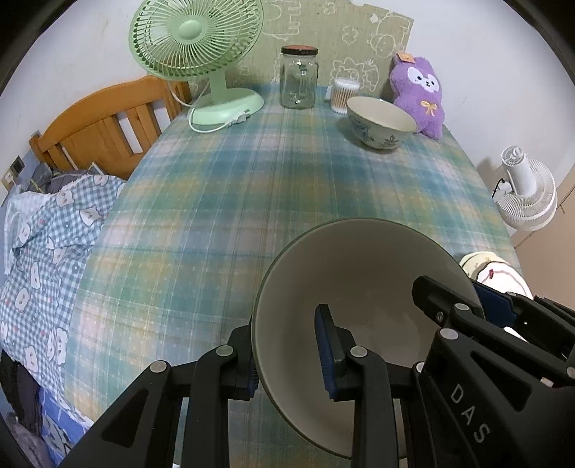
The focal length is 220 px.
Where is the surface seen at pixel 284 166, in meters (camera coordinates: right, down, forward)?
(-0.008, -0.122, 0.301)

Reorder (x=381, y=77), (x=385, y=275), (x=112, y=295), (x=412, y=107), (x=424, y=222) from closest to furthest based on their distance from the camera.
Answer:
(x=385, y=275) → (x=112, y=295) → (x=424, y=222) → (x=412, y=107) → (x=381, y=77)

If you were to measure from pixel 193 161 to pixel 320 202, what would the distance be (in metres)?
0.211

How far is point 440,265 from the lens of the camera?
10.9 cm

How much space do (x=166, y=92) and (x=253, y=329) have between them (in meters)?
0.652

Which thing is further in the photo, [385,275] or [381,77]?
[381,77]

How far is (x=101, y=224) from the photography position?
1.652 feet

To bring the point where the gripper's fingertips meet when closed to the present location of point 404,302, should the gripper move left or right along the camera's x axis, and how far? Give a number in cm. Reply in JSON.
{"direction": "right", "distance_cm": 7.4}

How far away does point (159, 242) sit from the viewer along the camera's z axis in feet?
0.774

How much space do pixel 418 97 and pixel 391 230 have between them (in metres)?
0.441

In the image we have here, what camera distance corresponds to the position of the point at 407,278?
0.399 feet

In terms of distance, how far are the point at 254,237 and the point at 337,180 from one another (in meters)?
0.142

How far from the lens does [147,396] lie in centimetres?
5.0

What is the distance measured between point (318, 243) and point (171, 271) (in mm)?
182

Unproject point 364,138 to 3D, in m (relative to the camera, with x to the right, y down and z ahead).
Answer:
(0.117, -0.179, 0.302)

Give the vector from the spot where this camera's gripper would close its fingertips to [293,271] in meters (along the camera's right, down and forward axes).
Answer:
(0.002, -0.025, -0.025)

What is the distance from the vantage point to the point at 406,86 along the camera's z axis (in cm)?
33.3

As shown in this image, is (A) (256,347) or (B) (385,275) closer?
(A) (256,347)

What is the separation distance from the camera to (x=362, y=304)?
0.132 meters

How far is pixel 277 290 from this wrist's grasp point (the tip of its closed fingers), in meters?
0.038

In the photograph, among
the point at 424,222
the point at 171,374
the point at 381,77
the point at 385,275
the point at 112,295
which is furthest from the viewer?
the point at 381,77

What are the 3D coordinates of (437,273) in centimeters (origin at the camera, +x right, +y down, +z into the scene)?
(8.8, 1.3, 11.0)

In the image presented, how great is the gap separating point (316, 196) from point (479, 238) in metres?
0.273

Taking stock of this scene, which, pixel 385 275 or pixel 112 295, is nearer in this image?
pixel 385 275

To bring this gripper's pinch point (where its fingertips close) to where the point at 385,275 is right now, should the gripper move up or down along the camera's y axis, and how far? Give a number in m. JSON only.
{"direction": "up", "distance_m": 0.020}

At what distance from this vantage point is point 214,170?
0.296 m

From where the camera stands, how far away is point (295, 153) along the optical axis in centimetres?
31.6
